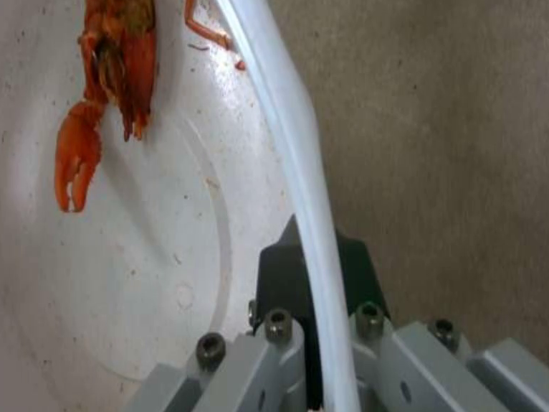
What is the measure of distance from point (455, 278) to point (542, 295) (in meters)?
0.154

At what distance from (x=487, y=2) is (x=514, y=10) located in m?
0.044

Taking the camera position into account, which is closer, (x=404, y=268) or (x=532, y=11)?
(x=532, y=11)

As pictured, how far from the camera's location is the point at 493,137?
2.104 ft

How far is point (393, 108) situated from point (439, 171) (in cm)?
13.3

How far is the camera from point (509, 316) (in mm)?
697

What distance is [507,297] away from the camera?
0.694 metres

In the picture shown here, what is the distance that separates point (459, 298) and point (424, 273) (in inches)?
3.17

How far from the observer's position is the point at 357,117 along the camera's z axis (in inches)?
29.05

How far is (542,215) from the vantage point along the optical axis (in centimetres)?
63.7

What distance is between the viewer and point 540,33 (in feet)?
1.889

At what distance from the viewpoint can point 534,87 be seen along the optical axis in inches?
23.46

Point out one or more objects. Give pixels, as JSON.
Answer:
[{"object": "container", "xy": [150, 250]}]

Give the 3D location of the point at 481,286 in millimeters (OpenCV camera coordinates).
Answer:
(428, 124, 711)

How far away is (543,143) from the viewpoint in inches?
24.00

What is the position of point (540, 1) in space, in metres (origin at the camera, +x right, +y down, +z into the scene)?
(0.442, -0.255, 0.567)
